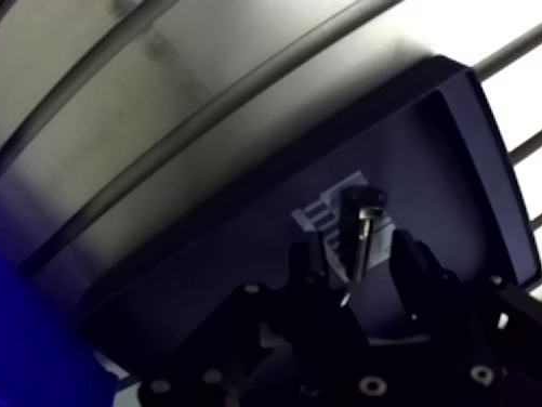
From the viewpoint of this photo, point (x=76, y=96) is 6 inches away.
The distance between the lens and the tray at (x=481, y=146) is 6 inches.
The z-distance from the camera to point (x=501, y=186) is 6 inches.
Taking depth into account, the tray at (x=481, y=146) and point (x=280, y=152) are 3 inches apart.
